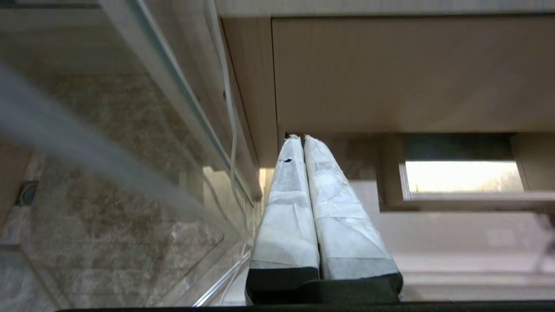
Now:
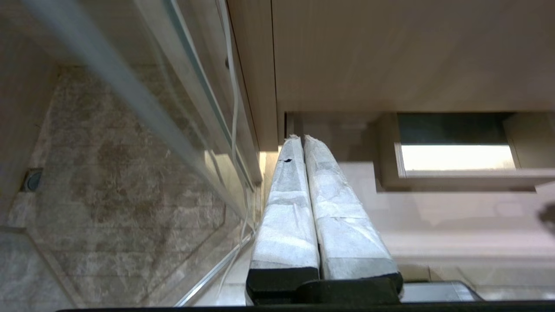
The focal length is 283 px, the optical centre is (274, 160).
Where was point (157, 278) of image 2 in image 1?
[155, 296]
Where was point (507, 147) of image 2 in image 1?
[515, 167]
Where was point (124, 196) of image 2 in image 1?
[121, 210]
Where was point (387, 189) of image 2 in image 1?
[391, 208]
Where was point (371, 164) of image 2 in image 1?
[374, 183]
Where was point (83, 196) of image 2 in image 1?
[79, 210]
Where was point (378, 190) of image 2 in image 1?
[381, 210]
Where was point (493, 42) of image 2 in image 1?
[506, 72]
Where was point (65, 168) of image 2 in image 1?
[61, 181]
